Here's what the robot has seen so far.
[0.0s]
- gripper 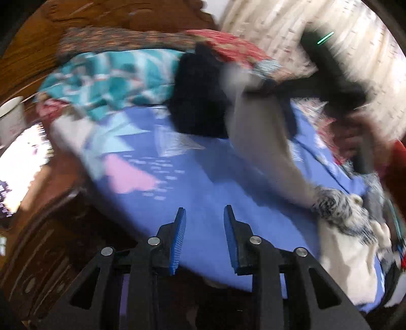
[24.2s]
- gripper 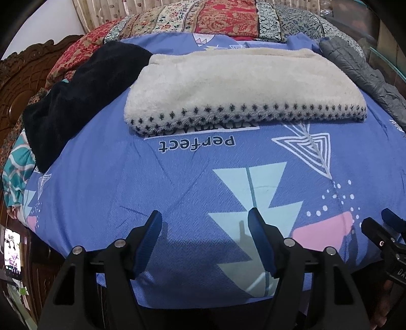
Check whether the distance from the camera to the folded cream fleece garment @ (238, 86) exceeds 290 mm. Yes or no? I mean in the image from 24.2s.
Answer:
no
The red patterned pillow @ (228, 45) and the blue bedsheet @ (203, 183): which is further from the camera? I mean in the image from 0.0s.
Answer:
the red patterned pillow
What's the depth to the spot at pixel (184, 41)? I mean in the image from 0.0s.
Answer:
approx. 378 mm
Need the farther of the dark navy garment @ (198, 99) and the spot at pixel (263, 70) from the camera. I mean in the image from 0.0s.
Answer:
the spot at pixel (263, 70)
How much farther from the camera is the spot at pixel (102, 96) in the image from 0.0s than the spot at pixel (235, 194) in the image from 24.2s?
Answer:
64 mm
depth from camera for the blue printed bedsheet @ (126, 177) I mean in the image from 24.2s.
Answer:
approx. 194 mm
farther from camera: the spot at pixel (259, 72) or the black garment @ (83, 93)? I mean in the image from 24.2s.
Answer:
the black garment @ (83, 93)
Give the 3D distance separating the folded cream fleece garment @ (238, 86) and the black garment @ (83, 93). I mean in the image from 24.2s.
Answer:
approx. 396 mm
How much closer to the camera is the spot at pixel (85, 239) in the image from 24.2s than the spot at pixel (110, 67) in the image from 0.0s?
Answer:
69 mm
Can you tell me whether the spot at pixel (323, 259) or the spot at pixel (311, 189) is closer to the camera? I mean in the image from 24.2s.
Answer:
the spot at pixel (323, 259)
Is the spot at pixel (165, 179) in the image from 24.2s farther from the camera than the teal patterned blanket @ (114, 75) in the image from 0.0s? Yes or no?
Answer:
no
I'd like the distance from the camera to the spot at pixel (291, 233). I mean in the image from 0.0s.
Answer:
approx. 267 mm
